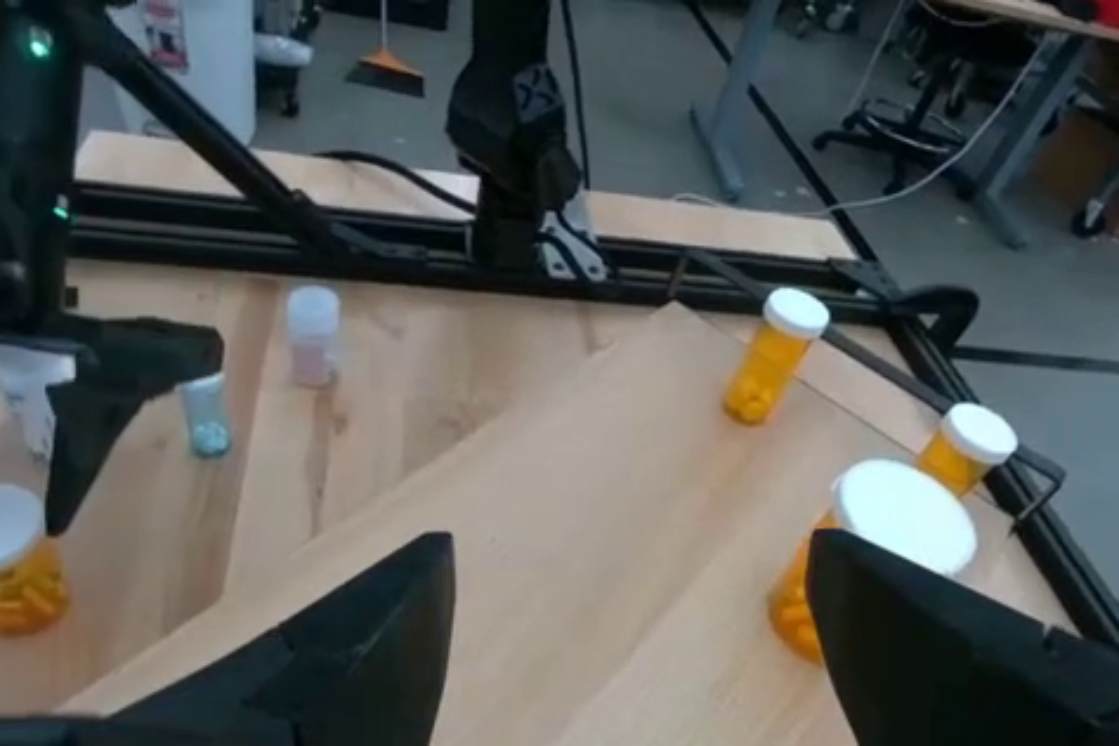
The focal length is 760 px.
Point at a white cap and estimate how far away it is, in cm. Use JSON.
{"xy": [900, 511], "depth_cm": 23.9}
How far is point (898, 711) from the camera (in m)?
0.08
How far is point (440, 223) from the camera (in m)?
0.64
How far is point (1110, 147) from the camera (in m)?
3.08
